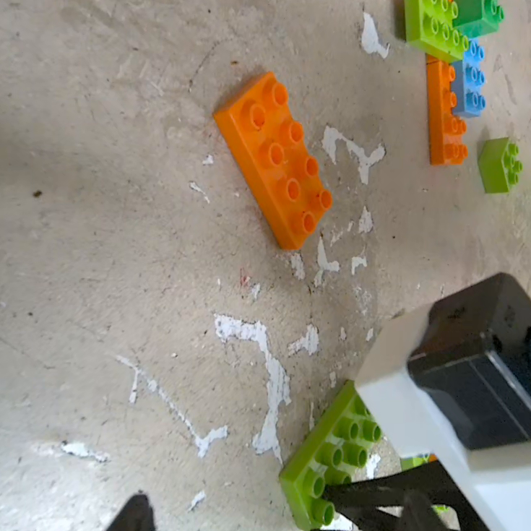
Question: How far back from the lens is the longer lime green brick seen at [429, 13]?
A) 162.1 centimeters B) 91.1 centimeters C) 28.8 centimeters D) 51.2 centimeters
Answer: C

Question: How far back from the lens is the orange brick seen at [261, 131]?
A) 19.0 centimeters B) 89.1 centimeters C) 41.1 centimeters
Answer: A

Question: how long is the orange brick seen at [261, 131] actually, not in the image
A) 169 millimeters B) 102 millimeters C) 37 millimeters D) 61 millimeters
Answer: D

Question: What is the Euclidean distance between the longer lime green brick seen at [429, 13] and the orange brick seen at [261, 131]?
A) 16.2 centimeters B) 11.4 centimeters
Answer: A

